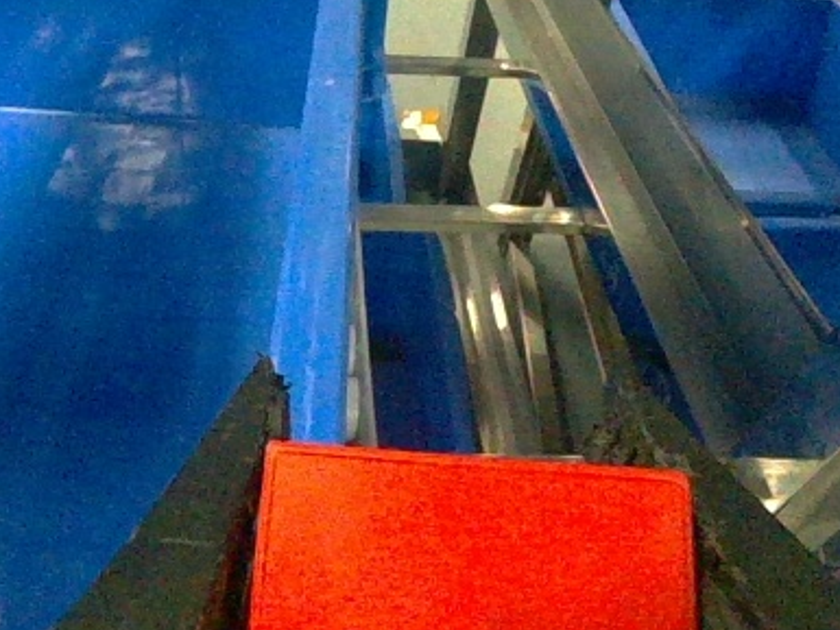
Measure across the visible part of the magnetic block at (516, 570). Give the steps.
Actual span ≈ 3.9 cm
Endpoints: (252, 570), (697, 570)
Span in the image = 697 - 252 = 445 px
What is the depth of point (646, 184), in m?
0.60
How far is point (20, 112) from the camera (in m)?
0.59
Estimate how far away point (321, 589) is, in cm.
6.8
